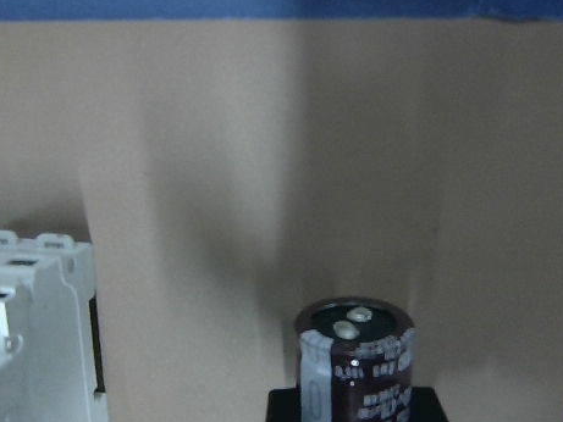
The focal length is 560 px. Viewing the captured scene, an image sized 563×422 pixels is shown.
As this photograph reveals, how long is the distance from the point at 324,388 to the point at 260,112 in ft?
0.243

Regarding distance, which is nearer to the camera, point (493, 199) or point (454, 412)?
point (493, 199)

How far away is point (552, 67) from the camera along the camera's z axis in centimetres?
13.9

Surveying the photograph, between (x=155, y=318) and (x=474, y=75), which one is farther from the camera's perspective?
(x=155, y=318)

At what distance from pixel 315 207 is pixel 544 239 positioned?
0.207 feet

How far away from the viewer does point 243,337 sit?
0.175 metres

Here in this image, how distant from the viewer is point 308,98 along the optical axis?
15.2cm

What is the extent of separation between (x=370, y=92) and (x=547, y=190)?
54 mm

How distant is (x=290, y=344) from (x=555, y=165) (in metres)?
0.092

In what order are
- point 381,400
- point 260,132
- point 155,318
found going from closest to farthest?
1. point 381,400
2. point 260,132
3. point 155,318

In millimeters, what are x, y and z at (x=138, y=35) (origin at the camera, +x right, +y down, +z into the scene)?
(-38, -47, 155)

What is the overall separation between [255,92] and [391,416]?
91 mm

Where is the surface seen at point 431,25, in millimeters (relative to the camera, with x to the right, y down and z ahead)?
(38, -47, 141)

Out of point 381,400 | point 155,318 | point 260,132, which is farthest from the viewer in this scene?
point 155,318

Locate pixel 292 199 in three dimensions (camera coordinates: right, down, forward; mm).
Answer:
(3, -3, 160)

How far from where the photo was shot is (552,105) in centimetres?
14.1

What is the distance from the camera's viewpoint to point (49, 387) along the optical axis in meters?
0.155

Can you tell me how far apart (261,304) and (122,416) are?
0.066m

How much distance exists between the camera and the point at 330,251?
6.40 inches

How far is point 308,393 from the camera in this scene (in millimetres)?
140

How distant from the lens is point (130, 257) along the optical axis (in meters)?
0.174

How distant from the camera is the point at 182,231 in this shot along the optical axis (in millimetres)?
169

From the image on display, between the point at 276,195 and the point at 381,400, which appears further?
the point at 276,195
